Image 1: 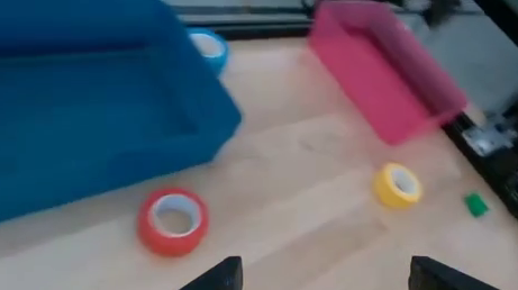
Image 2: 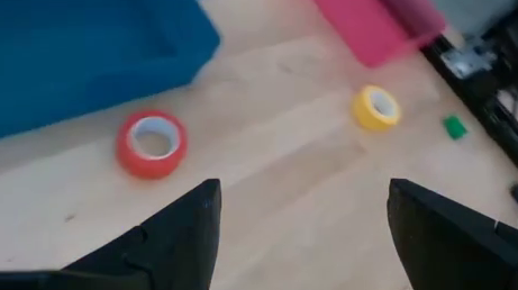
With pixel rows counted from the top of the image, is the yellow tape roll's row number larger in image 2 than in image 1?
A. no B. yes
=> A
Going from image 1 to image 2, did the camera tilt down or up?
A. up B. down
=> B
